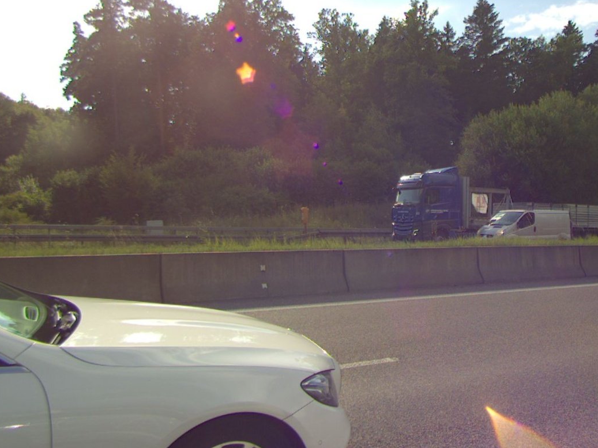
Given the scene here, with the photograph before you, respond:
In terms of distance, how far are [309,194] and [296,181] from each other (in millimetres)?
1538

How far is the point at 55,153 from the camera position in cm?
7962

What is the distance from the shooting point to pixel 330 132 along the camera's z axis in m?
61.6

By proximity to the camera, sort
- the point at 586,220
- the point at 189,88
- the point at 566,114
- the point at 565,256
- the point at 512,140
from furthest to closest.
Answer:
the point at 189,88
the point at 566,114
the point at 512,140
the point at 586,220
the point at 565,256

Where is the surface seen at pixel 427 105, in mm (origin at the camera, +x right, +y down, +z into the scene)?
(17624, -15687, 76309)

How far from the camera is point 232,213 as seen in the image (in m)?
42.2

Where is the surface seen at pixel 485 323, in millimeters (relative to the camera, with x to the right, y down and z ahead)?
(2520, 1299, 7435)

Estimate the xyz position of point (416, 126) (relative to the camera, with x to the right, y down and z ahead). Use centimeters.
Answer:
(1624, -1297, 7718)

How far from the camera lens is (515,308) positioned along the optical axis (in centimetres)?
865

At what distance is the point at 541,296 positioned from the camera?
989cm

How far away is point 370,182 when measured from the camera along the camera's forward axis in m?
47.9

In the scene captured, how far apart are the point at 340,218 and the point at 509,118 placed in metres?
17.1

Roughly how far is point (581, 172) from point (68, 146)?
6412 cm

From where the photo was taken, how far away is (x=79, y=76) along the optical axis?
270 feet

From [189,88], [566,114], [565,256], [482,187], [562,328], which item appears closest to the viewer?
[562,328]

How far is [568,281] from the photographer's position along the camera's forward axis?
12.2 m

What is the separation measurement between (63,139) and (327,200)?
46.8 metres

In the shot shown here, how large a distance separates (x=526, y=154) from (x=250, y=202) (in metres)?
21.1

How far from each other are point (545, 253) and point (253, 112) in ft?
227

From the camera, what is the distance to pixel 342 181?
155ft

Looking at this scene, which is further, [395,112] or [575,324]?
[395,112]

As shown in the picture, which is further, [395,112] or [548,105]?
[395,112]

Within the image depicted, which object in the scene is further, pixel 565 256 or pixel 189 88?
pixel 189 88
